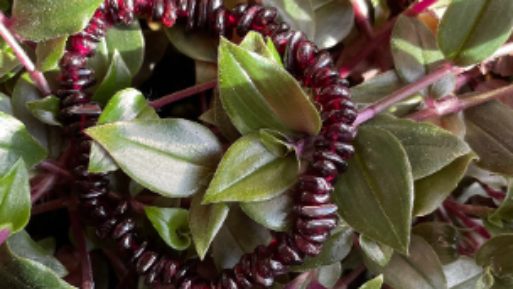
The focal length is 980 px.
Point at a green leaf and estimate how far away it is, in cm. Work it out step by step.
Location: (161, 152)
Opposite edges: (86, 132), (215, 166)
Size in pixels = sqrt((215 - 86)^2 + (166 - 132)^2) = 133 px
Physical size ≈ 2.9 cm
Depth = focal length * physical size / size in pixels = 980 * 2.9 / 133 = 21.4 cm
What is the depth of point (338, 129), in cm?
21.3
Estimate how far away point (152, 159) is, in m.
0.212
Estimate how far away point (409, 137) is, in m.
0.218
